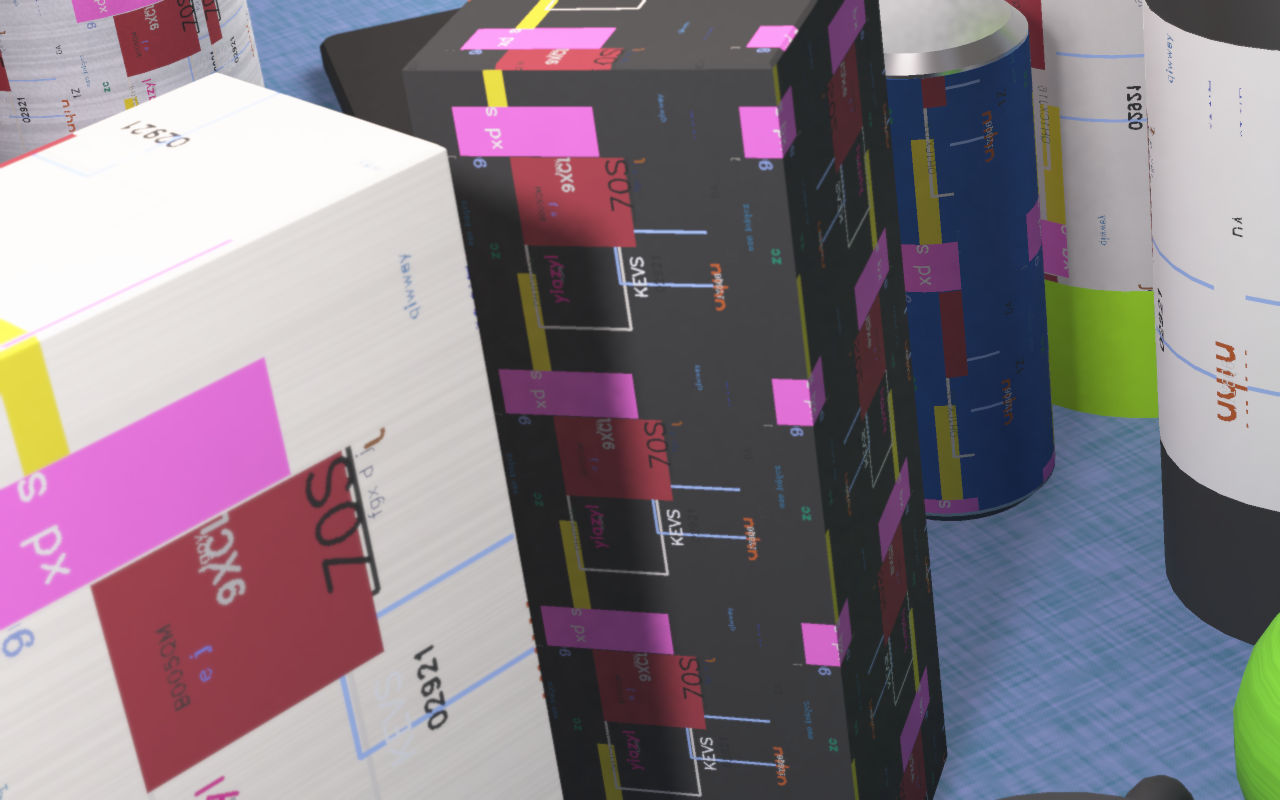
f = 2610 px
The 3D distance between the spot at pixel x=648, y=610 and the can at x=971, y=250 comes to 17.9 cm.
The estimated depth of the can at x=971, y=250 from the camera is 65.5 cm.
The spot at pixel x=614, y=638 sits 52.2 cm from the camera.
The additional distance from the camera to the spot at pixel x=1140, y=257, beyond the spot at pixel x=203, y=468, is 32.4 cm.
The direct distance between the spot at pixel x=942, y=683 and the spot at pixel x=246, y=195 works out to 29.4 cm.
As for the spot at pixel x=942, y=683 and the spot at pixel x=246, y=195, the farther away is the spot at pixel x=942, y=683.
